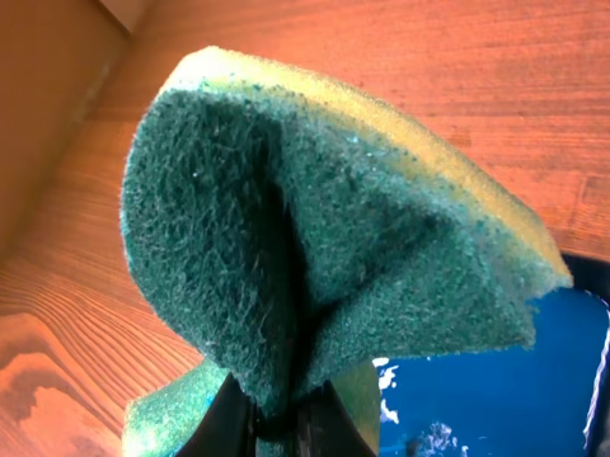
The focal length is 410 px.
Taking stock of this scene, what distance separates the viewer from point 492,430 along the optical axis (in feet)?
0.79

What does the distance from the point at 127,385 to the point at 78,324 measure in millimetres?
109

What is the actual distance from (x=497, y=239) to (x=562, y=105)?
29.8 cm

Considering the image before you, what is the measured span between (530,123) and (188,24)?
47.1cm

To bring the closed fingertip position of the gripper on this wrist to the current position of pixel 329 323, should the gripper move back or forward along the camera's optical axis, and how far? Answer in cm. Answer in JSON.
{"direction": "back", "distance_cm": 2.2}

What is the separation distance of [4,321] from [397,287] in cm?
59.1

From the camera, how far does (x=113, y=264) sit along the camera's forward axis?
443mm

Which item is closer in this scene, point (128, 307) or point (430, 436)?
point (430, 436)

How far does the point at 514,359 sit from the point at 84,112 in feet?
2.08

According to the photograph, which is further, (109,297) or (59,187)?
(59,187)

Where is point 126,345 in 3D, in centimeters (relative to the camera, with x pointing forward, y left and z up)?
(38.9, 17.4, -11.4)

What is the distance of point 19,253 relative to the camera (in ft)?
1.76

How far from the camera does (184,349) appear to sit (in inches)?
14.12

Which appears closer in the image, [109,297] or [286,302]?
[286,302]

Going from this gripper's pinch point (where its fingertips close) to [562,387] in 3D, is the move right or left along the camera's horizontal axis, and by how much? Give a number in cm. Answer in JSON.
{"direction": "right", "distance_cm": 14.9}

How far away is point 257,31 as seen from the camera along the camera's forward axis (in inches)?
19.43

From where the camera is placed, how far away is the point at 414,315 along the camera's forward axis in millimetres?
67

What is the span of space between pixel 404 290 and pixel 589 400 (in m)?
0.23

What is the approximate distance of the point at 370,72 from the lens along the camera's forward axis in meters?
0.39

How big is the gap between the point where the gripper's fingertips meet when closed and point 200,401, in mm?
20

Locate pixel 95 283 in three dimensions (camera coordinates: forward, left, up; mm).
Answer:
(444, 233, -62)

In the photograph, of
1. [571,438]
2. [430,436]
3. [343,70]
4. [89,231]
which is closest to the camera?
[571,438]

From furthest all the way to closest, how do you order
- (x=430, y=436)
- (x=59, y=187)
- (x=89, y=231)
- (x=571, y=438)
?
(x=59, y=187) → (x=89, y=231) → (x=430, y=436) → (x=571, y=438)

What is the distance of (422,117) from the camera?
1.140 feet

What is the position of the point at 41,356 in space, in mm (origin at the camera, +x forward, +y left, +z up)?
(438, 294, -142)

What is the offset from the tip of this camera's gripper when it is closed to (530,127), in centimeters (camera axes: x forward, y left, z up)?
(21.0, -16.8, 10.7)

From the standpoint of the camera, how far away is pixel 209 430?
0.198 ft
